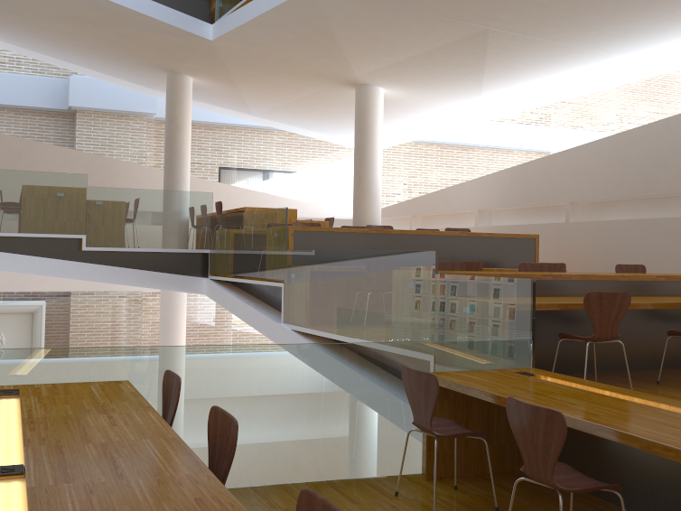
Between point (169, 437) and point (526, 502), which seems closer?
point (169, 437)

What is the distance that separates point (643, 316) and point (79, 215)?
681 centimetres

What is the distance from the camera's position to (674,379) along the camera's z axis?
20.0ft

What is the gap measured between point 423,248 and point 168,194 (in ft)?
11.7

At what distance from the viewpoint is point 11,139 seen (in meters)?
13.9

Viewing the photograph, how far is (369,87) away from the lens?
11.9 m

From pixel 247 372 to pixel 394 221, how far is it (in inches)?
446

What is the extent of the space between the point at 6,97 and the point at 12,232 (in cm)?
533

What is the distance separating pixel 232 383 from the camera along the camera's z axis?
436 cm

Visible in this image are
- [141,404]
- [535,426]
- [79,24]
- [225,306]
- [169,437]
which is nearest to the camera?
[169,437]

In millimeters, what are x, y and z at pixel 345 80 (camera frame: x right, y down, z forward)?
(75, -2602, 11842)

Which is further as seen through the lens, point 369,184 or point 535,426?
point 369,184

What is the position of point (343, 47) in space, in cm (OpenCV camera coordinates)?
(4, -261, 996)

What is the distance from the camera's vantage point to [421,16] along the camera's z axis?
330 inches

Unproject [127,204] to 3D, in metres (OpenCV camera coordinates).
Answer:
(-2.73, -0.66, 10.30)

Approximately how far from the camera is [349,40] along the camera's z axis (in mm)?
9605

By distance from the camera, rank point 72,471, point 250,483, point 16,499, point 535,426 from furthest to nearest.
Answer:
1. point 250,483
2. point 535,426
3. point 72,471
4. point 16,499

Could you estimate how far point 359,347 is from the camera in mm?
4578

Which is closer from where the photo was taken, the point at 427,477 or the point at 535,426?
the point at 535,426

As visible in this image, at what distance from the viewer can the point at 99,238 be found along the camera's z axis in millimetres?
10177

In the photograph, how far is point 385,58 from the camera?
10.3 m

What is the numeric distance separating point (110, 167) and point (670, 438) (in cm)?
1292

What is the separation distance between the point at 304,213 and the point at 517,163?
5509 mm
